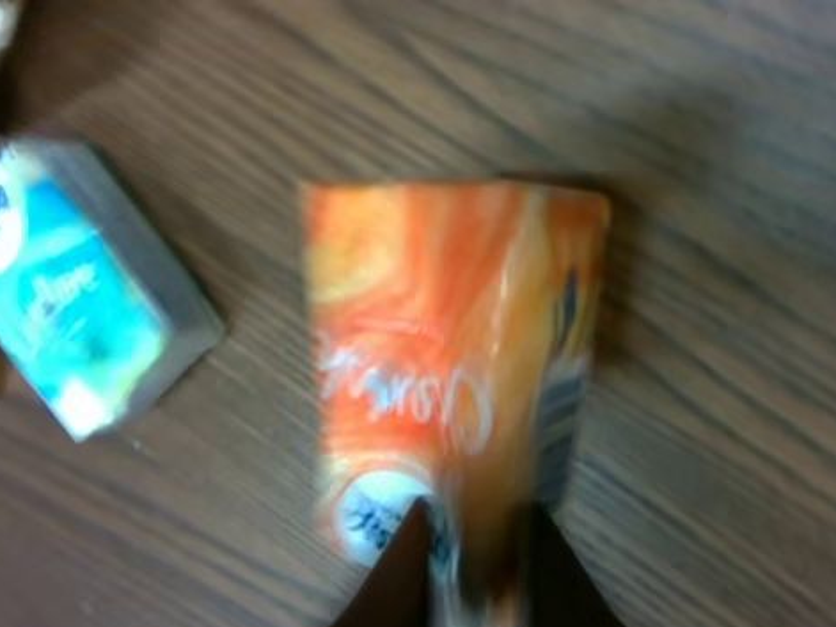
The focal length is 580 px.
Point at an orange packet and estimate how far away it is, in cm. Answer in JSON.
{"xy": [455, 265], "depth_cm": 10.0}
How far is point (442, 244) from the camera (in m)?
0.100
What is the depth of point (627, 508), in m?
0.154
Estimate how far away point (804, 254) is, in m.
0.130
